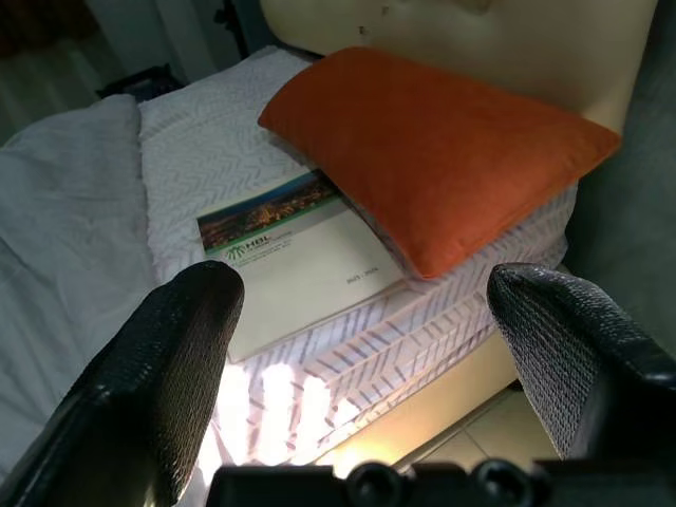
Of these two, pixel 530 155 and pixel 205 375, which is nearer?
pixel 205 375

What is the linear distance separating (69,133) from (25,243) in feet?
1.435

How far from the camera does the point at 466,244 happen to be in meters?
0.411

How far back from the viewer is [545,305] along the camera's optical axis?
78 mm

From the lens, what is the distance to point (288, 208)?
1.991 ft

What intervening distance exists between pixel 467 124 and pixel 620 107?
0.593 ft

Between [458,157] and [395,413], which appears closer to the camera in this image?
[458,157]

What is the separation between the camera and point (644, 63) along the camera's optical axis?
50.7 cm

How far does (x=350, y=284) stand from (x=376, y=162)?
5.52 inches

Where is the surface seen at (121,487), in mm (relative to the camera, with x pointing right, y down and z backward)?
(-30, 33, -60)

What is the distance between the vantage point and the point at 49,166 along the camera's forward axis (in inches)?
34.77

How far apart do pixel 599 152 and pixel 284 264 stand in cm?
36.1

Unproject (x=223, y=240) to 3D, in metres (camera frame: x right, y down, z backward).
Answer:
(-0.155, -0.018, -0.588)

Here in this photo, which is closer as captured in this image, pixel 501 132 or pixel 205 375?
pixel 205 375

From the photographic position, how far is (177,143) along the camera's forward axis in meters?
0.892

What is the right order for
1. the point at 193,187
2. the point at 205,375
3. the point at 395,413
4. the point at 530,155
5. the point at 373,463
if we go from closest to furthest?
the point at 373,463, the point at 205,375, the point at 530,155, the point at 395,413, the point at 193,187

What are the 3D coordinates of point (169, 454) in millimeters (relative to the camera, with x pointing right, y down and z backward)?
(-26, 31, -66)

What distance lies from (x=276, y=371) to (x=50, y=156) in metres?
0.796

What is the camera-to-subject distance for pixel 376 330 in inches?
18.46

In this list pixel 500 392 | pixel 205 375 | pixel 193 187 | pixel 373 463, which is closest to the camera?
pixel 373 463

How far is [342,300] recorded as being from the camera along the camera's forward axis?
0.464 meters

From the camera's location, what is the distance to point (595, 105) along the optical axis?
0.467 meters

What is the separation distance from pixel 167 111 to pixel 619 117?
942 mm
